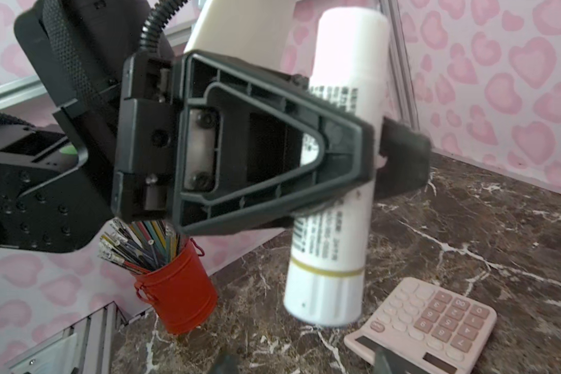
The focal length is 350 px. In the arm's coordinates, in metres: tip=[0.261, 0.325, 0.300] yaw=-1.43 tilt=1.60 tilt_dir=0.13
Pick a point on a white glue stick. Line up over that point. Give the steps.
White glue stick: at (324, 284)
Spot straight below the gripper: below the picture
Error right in the picture ≈ 0.008 m
Error up in the picture ≈ 0.015 m
Picture right, in the arm's axes = (cos(yaw), sin(yaw)) = (cos(-1.43), sin(-1.43)) = (0.140, -0.990)
Picture up, in the arm's axes = (-sin(yaw), cos(yaw)) = (0.990, 0.140)
Move = error right · picture right + error up · picture up = 0.008 · (0.140, -0.990) + 0.015 · (0.990, 0.140) = (0.016, -0.006) m
Goal = tip + move = (0.261, 0.325) + (0.016, -0.006) = (0.277, 0.319) m
Distance to move = √(0.016² + (-0.006)²) = 0.017 m
Already lined up (within 0.02 m)? 0.017 < 0.02, so yes
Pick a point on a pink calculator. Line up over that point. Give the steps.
Pink calculator: at (428, 323)
Spot straight below the gripper: below the picture
Error right in the picture ≈ 0.062 m
Error up in the picture ≈ 0.216 m
Picture right, in the arm's axes = (cos(yaw), sin(yaw)) = (cos(-1.43), sin(-1.43)) = (0.140, -0.990)
Picture up, in the arm's axes = (-sin(yaw), cos(yaw)) = (0.990, 0.140)
Move = error right · picture right + error up · picture up = 0.062 · (0.140, -0.990) + 0.216 · (0.990, 0.140) = (0.223, -0.031) m
Goal = tip + move = (0.261, 0.325) + (0.223, -0.031) = (0.484, 0.294) m
Distance to move = √(0.223² + (-0.031)²) = 0.225 m
Already lined up (within 0.02 m)? 0.225 ≥ 0.02, so no
